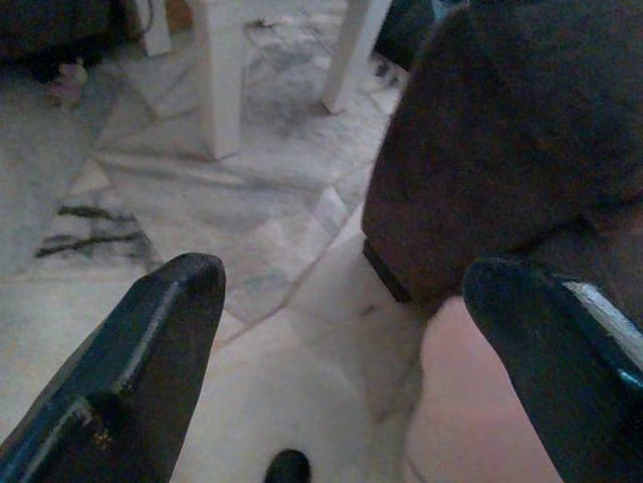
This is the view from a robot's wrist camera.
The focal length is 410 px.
the spot at pixel (30, 257) depth (inches) = 25.3
the spot at pixel (342, 85) depth (inches) = 32.0
the spot at pixel (629, 75) depth (inches) = 9.7
the spot at pixel (498, 165) depth (inches) = 13.8
the spot at pixel (195, 211) depth (inches) = 28.9
the spot at pixel (596, 136) depth (inches) = 10.5
